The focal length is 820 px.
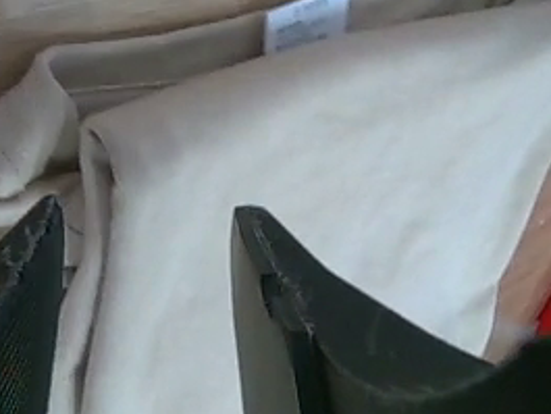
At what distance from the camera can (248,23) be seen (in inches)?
7.89

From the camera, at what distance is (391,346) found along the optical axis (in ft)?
0.279

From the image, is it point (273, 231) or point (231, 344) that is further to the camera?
point (231, 344)

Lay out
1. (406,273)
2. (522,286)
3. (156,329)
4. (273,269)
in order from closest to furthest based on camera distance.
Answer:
(273,269)
(156,329)
(406,273)
(522,286)

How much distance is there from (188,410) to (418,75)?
0.390ft

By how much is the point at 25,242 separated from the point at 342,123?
0.365 feet

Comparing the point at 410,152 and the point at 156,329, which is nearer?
the point at 156,329

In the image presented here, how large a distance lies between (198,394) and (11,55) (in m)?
0.128

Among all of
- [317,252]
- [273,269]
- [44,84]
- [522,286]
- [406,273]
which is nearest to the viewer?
[273,269]

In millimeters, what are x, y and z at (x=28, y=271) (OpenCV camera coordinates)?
(-32, 9, 106)

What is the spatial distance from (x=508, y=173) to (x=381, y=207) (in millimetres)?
73

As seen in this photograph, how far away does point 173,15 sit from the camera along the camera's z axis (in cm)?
18.3

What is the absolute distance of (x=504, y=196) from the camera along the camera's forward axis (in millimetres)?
318

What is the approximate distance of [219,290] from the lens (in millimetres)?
220

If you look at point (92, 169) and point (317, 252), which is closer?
point (92, 169)

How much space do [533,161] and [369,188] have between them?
0.331 ft

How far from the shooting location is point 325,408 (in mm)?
72

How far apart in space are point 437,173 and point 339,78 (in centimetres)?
7.6

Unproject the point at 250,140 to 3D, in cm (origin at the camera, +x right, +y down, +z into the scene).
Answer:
(-0.6, -1.5, 18.7)

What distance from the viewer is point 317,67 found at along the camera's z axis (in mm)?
200

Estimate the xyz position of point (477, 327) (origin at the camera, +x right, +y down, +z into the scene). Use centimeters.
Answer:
(8.7, 5.1, 37.7)

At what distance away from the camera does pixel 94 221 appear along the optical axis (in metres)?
0.168

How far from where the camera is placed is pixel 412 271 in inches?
11.76
